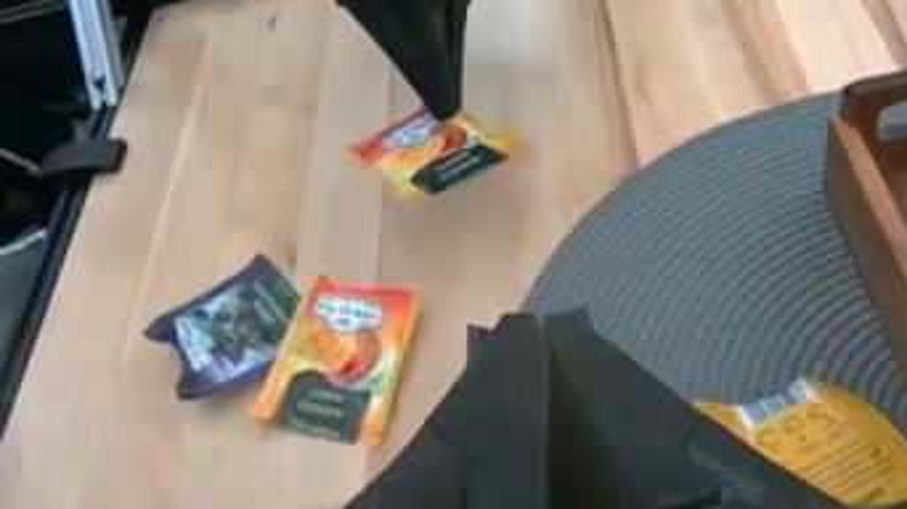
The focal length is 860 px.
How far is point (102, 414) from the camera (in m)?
0.422
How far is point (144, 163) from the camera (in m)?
0.541
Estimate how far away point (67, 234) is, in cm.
51.7
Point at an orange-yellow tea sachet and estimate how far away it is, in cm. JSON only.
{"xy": [327, 391], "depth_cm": 39.1}
